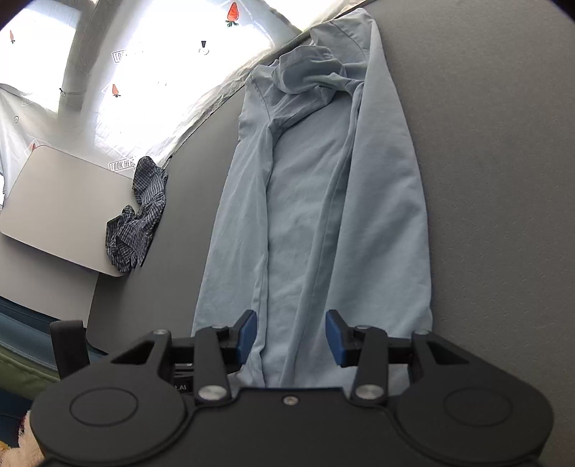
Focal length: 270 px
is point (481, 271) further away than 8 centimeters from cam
Yes
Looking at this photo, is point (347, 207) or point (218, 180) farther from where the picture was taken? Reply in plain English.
It would be point (218, 180).
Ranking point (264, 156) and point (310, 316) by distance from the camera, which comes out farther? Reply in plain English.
Point (264, 156) sits farther back.
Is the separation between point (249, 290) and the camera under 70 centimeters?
Yes
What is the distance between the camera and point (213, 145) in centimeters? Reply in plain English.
Close to 57.2 centimeters.
